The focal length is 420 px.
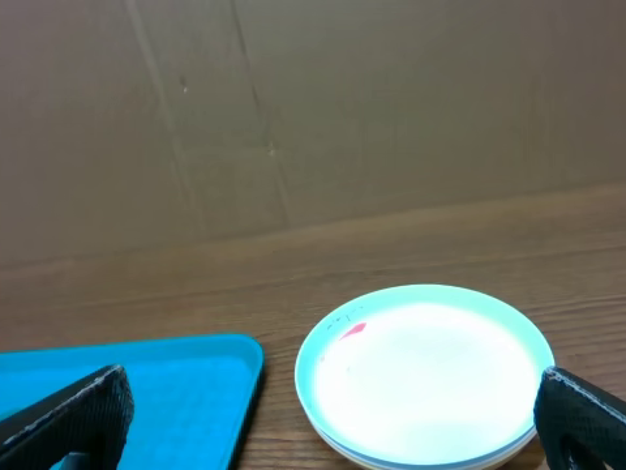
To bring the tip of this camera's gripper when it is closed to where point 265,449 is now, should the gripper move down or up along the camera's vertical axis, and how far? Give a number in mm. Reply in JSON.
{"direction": "down", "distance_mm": 120}

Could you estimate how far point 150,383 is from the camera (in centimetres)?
39.7

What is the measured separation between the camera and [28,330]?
54.7 centimetres

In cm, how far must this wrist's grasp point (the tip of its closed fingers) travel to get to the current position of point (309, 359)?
25.6

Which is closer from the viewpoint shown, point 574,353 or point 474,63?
point 574,353

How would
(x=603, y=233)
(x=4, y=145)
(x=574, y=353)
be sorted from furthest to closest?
(x=4, y=145)
(x=603, y=233)
(x=574, y=353)

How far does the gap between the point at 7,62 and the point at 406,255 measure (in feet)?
2.06

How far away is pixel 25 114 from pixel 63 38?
0.451ft

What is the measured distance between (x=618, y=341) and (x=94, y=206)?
0.72m

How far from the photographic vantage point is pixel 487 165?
575 millimetres

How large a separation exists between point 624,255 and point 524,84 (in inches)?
9.73

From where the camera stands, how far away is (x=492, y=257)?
0.46m

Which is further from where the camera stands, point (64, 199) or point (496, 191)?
point (64, 199)

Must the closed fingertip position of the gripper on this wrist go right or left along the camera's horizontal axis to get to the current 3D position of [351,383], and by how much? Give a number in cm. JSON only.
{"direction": "right", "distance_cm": 2.7}

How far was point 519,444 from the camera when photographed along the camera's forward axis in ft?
0.79

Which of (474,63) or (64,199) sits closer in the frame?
(474,63)

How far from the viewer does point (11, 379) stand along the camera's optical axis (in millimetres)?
455

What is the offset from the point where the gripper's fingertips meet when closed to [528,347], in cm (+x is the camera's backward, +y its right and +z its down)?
(-20.7, 15.4, 4.8)

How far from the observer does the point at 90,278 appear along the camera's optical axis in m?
0.65

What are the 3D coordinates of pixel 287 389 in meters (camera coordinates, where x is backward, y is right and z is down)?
(-0.353, -0.021, 0.129)

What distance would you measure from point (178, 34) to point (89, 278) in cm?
37.8

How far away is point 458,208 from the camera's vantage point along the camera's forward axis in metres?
0.59

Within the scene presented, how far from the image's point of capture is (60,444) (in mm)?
74

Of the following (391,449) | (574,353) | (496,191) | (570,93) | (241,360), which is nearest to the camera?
(391,449)

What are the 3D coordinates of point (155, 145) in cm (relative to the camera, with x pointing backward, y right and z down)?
(-64.1, -23.4, -13.4)

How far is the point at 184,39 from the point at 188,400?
45.8cm

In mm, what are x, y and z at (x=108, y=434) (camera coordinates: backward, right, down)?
(-88, -42, 41)
